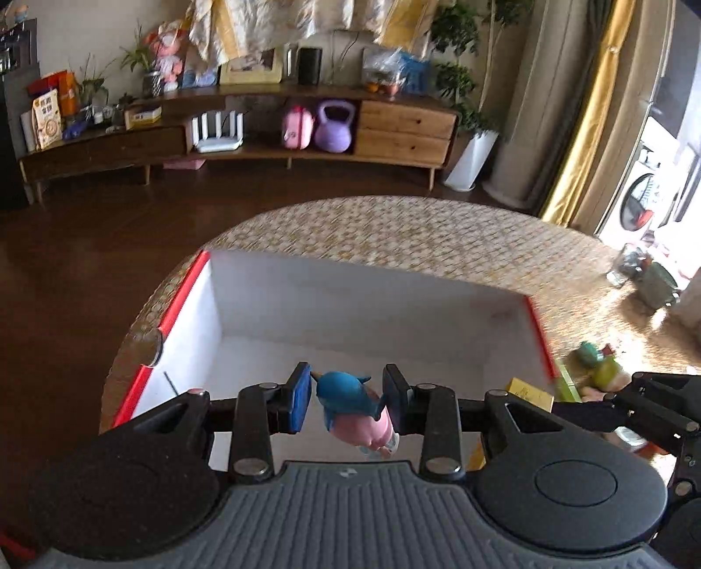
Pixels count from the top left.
So how far away from us is pixel (x=227, y=344) in this picture?
(A) 309 mm
(B) 458 mm
A
Does pixel (x=492, y=232) lie beyond 220 mm of the camera?
(A) No
(B) Yes
B
Measure how far pixel (x=348, y=418) and pixel (x=227, y=344) are from each other.
(A) 215 mm
(B) 482 mm
(C) 322 mm
(D) 143 mm
A
Give me the range from the camera to pixel (x=328, y=31).
(A) 572 mm
(B) 376 mm
(C) 870 mm
(D) 1323 mm
D
Is the distance from the camera to pixel (x=612, y=216) greater than the distance to pixel (x=143, y=392)?
(A) No
(B) Yes
B
Is it more than 180 mm from the camera to pixel (x=348, y=418)?
(A) Yes
(B) No
B
Could you check if pixel (x=502, y=54) is closer to the camera than 3000 mm?
(A) No
(B) Yes
B
